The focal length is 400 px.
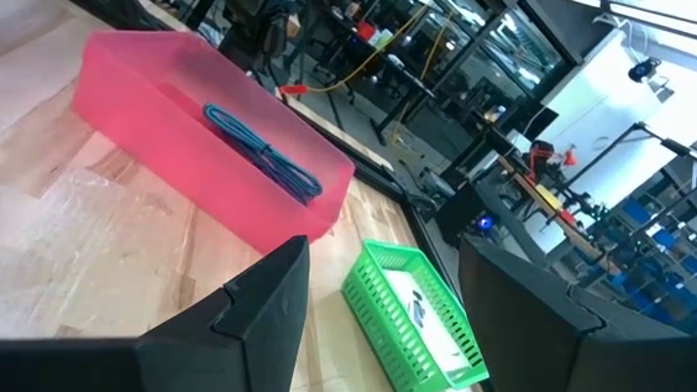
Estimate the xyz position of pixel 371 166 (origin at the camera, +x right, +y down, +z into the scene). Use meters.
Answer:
(0.043, -0.055, 0.743)

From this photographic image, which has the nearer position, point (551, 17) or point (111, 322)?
point (111, 322)

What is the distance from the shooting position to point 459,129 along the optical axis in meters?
4.243

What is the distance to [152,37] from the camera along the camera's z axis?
398mm

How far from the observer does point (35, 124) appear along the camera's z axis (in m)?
0.302

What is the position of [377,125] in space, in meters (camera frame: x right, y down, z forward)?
(0.311, -0.752, 4.268)

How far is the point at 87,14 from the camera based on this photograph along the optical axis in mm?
479

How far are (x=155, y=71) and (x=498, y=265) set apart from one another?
45.5cm

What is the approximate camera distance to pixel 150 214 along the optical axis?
0.315 metres

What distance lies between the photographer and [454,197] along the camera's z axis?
3.550m

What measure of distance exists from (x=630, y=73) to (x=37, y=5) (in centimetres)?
522.8

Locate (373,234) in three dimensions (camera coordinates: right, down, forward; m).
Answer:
(0.036, 0.053, 0.563)

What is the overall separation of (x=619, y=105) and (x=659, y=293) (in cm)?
200.6

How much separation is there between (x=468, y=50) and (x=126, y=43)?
4249 mm

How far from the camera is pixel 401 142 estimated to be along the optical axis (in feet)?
14.296

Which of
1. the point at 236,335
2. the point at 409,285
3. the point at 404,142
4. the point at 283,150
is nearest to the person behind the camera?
the point at 236,335

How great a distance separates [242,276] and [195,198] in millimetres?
300

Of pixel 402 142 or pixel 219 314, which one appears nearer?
pixel 219 314

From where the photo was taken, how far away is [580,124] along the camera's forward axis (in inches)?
174.86

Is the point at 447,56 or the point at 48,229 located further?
the point at 447,56

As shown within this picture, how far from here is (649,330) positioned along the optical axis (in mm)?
59

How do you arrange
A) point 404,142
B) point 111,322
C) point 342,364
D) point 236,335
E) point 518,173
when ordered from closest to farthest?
point 236,335
point 111,322
point 342,364
point 518,173
point 404,142
